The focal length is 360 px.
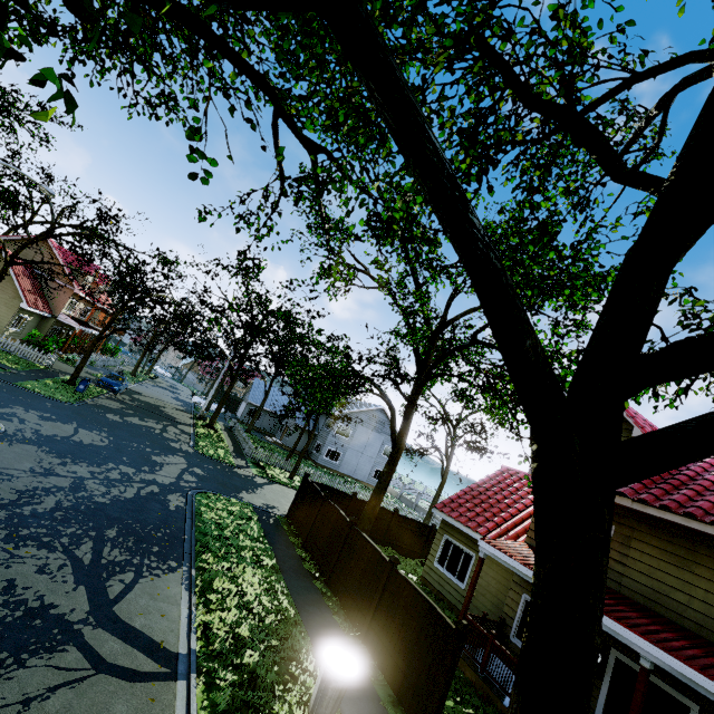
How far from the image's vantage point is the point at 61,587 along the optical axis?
6902 mm

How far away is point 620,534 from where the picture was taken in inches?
396

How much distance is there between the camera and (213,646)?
718cm

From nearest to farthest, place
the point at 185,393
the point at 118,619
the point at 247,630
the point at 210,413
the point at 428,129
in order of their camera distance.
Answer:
the point at 428,129
the point at 118,619
the point at 247,630
the point at 210,413
the point at 185,393

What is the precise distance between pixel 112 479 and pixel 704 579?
17.5 m

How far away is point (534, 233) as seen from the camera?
7.82m

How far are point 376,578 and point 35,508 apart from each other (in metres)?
9.13

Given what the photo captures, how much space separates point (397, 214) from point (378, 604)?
986 centimetres

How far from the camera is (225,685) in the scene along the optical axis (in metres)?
6.39

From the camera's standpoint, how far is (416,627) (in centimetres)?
836

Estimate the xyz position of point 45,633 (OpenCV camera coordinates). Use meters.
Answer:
(-5.07, 4.49, 5.81)

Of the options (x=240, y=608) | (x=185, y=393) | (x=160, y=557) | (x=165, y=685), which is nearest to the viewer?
(x=165, y=685)

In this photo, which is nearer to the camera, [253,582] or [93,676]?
[93,676]

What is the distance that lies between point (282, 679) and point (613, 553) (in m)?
9.18

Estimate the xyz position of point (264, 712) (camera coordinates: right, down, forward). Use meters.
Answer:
(-1.58, 6.09, 6.12)

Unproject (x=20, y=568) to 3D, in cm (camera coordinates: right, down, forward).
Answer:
(-649, 408, 689)

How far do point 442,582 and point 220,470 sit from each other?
523 inches

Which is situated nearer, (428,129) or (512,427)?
(428,129)

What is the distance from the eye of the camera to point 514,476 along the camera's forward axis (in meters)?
17.5

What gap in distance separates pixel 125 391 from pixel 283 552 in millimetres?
28391

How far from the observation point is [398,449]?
1762 centimetres

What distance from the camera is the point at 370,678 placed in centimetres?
823

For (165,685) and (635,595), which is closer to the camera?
(165,685)
